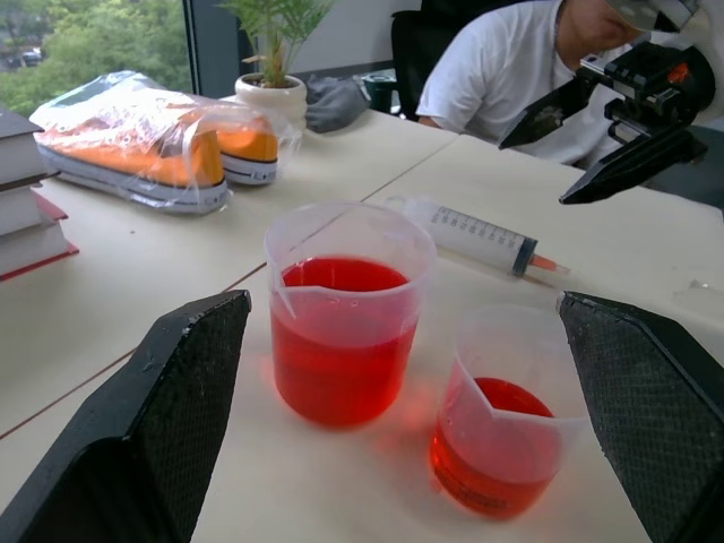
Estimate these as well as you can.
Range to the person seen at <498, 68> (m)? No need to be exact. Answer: around 0.90 meters
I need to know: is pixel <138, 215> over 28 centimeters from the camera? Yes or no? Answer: yes
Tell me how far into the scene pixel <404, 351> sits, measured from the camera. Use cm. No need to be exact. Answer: around 26 centimeters
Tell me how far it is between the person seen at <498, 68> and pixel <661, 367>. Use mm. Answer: around 963 millimeters
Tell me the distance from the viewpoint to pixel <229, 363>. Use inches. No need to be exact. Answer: around 3 inches
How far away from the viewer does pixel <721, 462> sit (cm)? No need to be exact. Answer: around 6 centimeters
